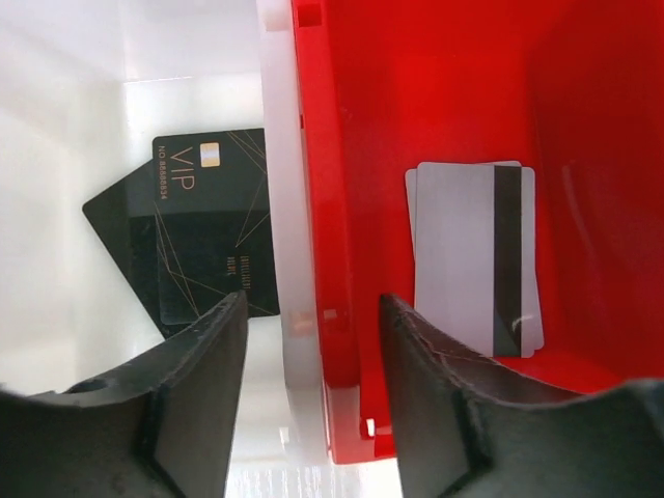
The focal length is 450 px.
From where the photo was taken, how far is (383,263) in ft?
0.662

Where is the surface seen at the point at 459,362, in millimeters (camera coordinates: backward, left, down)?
(-89, -25, 22)

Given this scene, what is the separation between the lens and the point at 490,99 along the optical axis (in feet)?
0.695

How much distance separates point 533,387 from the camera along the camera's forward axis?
74 mm

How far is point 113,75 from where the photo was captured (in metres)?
0.208

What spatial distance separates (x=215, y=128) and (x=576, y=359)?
19.1 centimetres

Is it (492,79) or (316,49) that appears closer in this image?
(316,49)

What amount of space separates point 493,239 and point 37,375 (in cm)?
19.6

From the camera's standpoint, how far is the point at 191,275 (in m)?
0.197

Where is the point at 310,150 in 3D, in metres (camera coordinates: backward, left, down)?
(-0.128, 0.006, -0.028)

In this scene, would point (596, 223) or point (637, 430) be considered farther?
point (596, 223)

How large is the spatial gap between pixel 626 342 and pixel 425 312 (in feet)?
0.247

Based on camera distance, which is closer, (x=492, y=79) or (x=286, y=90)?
(x=286, y=90)

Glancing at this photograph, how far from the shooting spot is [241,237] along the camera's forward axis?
199 mm

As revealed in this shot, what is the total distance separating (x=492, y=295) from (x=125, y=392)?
171 mm

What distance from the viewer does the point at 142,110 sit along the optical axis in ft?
0.683

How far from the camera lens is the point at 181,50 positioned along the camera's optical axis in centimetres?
20.1
